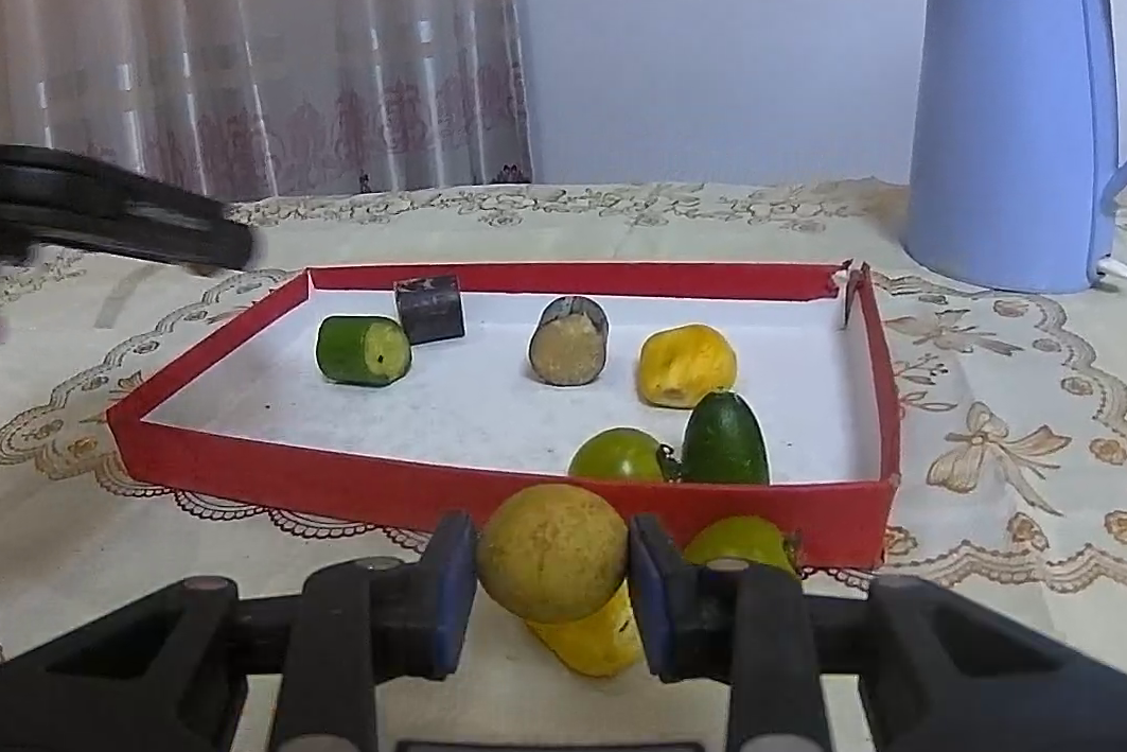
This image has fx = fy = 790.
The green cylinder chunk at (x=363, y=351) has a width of 34 mm.
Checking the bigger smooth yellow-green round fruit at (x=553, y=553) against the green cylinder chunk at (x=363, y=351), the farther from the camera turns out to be the green cylinder chunk.
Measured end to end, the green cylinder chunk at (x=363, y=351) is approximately 47 mm.
